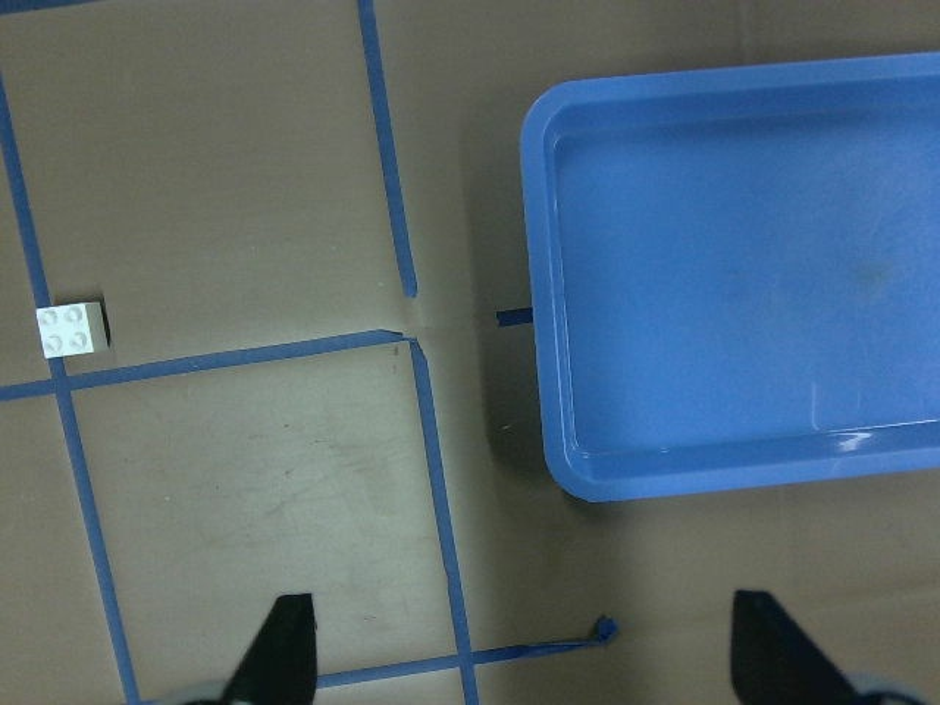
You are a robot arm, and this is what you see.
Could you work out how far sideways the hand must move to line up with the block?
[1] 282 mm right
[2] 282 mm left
[2]
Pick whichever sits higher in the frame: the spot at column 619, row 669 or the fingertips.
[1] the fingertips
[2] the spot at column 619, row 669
[1]
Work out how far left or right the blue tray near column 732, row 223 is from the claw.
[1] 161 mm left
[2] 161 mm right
[2]
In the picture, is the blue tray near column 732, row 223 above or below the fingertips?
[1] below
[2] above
[2]
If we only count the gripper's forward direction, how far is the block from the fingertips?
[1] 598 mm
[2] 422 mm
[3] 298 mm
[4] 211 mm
[3]
